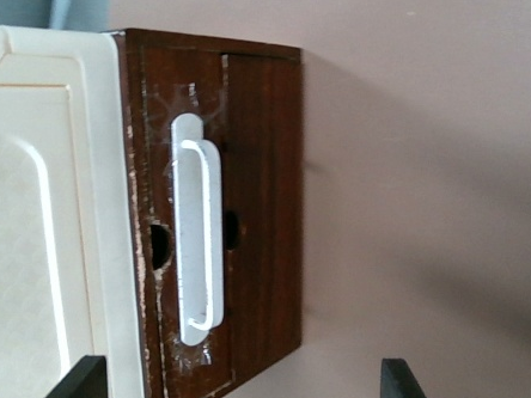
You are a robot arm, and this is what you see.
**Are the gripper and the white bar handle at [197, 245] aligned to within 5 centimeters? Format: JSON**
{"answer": false}

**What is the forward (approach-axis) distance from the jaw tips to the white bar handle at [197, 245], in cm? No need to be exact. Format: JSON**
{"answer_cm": 24}

